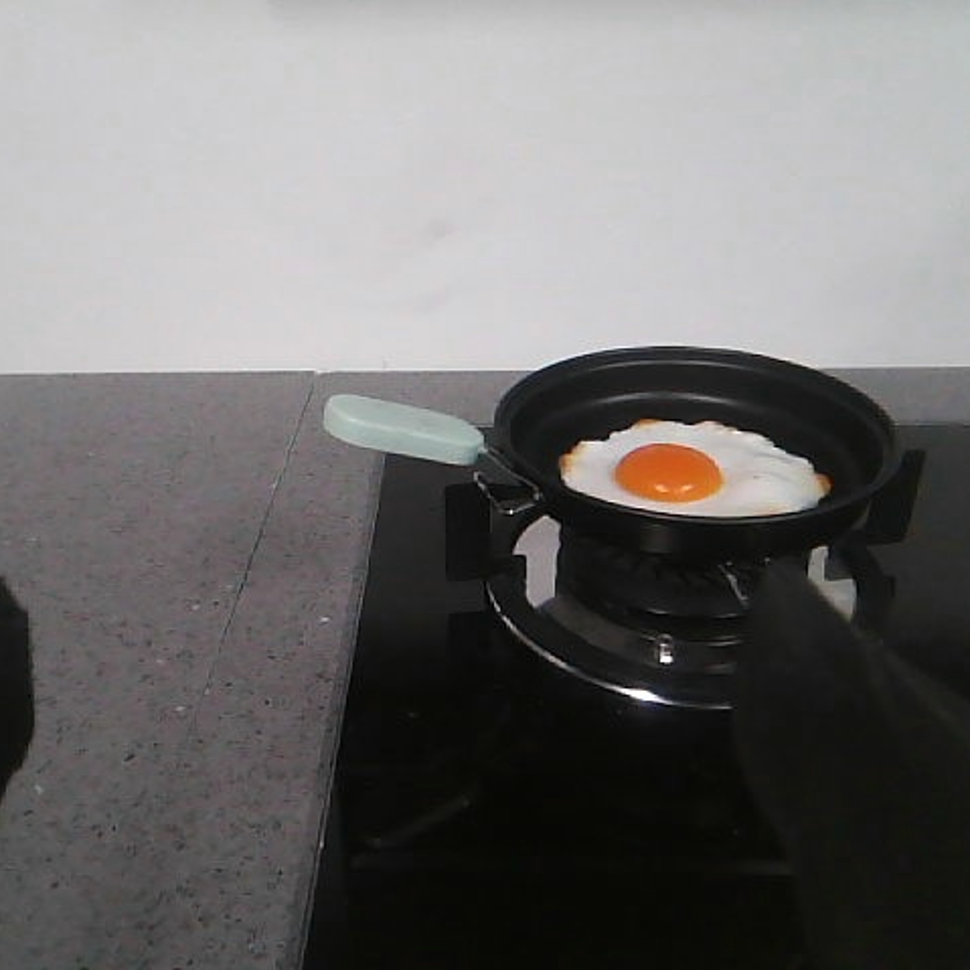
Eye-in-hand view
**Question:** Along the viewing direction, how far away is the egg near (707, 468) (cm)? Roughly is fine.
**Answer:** 41cm or so.

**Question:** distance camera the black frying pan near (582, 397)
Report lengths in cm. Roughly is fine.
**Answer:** The black frying pan near (582, 397) sits about 49cm away.

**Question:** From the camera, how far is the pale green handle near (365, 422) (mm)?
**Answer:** The pale green handle near (365, 422) sits about 377mm away.

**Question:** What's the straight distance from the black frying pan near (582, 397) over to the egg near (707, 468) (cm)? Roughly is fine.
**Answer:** I get 9cm.

